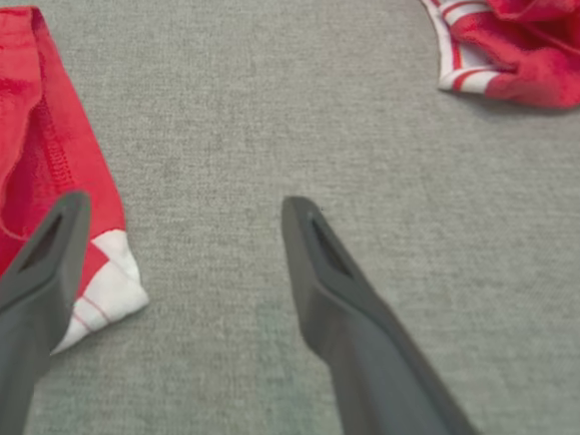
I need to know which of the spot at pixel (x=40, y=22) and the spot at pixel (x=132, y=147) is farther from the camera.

spot at pixel (x=40, y=22)

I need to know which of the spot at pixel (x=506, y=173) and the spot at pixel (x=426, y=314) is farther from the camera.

spot at pixel (x=506, y=173)

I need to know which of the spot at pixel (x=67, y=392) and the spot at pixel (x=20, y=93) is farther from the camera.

spot at pixel (x=20, y=93)

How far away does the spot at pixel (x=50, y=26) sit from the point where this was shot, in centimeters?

20.1

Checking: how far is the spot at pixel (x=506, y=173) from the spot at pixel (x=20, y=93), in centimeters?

16.3

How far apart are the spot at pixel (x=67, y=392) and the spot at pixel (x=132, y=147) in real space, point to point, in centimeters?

8.1

